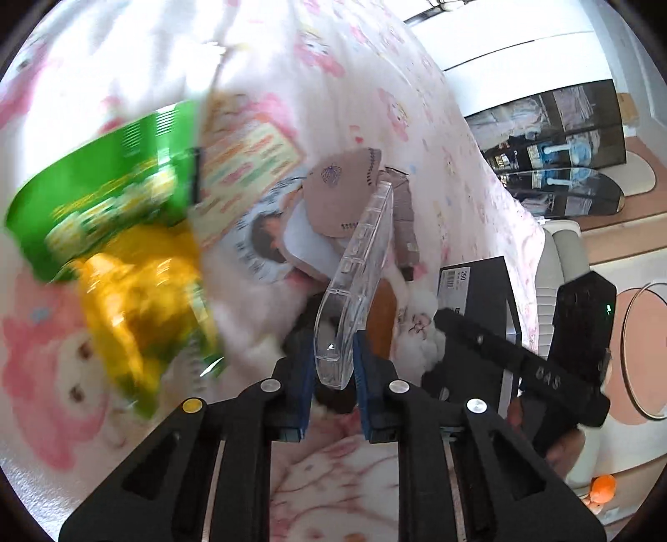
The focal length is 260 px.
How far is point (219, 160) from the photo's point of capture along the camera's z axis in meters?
0.127

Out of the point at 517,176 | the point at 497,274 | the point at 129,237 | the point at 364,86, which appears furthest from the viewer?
the point at 517,176

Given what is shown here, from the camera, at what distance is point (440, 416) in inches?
2.52

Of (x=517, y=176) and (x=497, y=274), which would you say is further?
(x=517, y=176)

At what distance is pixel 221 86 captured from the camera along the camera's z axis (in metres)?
0.120

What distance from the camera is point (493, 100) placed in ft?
3.925

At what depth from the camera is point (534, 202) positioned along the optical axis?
167.6 cm

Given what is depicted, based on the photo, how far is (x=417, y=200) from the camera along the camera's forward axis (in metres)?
0.308

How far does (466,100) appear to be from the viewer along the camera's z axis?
128.7 cm

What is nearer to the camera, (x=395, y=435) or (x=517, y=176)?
(x=395, y=435)

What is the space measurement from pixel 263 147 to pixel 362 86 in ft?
0.627

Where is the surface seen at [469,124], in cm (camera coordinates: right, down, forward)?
(101.3, -110.1, 146.2)

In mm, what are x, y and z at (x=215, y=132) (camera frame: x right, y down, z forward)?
(-68, -83, 123)

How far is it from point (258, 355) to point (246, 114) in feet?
0.499

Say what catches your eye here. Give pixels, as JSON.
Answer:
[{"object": "clear plastic phone case", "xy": [359, 275]}, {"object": "beige face mask", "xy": [338, 196]}]

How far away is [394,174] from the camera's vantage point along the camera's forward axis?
0.888 feet

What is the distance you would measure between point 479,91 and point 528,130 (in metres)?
0.502

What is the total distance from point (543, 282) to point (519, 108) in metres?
1.266
